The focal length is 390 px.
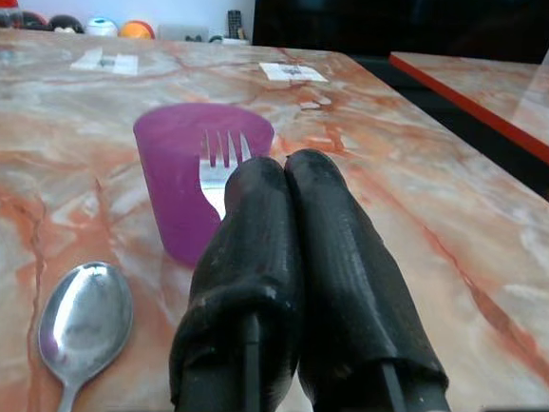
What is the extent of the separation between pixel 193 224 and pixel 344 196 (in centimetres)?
13.2

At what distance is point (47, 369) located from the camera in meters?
0.170

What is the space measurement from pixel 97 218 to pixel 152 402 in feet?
0.476

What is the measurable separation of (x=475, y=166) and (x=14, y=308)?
16.60 inches

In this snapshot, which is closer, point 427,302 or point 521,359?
point 521,359

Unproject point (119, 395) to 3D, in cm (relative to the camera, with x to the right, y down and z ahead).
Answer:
(-6.8, 8.2, 16.4)

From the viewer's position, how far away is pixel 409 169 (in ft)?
1.267

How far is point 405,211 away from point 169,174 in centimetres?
20.9

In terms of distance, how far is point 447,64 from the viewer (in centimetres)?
80.8

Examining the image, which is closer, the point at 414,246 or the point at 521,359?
the point at 521,359

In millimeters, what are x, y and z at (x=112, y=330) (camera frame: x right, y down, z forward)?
(-76, 58, 177)

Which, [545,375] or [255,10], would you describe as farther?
[255,10]

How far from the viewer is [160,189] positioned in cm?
19.2

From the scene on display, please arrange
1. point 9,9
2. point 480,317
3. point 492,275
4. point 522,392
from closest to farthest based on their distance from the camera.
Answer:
point 522,392, point 480,317, point 492,275, point 9,9

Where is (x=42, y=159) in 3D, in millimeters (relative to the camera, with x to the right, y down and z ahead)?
(-200, -40, 323)

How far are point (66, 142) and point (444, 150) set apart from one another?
401 mm

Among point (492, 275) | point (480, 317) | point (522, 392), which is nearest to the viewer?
point (522, 392)

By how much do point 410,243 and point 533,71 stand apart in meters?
0.812

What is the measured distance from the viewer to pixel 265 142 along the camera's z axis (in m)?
0.201

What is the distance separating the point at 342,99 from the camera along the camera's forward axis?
1.847 feet

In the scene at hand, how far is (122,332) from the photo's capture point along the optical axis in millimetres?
181

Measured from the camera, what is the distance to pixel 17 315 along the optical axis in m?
0.192

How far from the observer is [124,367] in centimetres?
17.5
